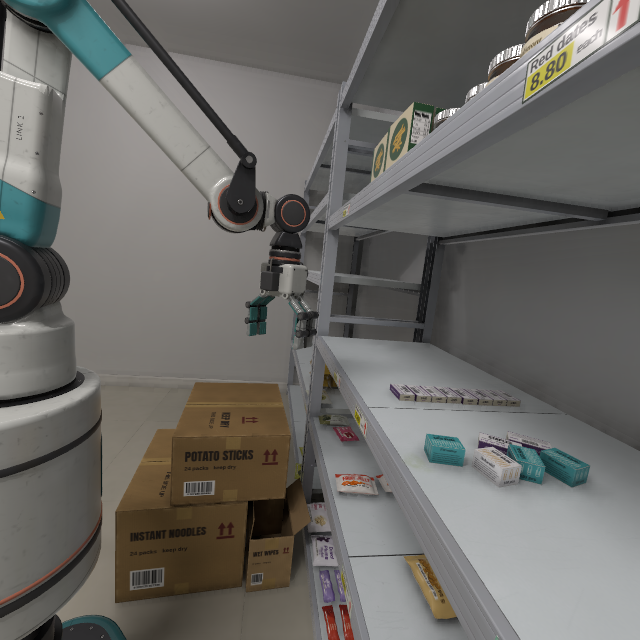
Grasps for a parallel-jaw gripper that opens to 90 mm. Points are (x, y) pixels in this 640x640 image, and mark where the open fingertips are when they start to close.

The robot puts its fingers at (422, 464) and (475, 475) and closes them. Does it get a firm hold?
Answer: No

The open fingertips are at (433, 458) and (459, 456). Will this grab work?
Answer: No

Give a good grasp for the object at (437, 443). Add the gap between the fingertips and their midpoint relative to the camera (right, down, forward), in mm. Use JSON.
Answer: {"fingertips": [[425, 460], [466, 455]], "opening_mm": 80, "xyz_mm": [204, 222, 526]}

